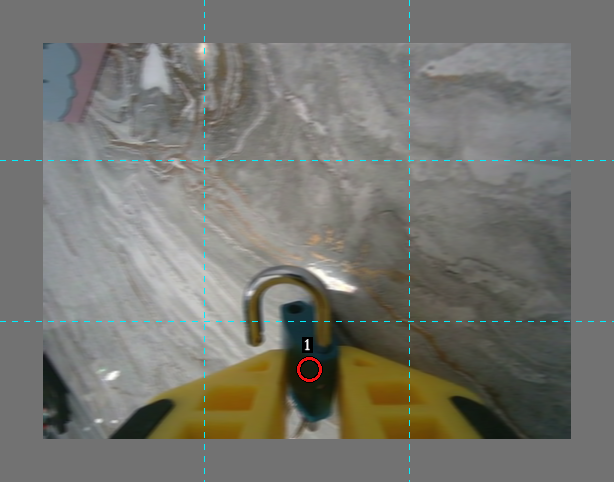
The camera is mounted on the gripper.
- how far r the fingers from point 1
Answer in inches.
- 0.4in
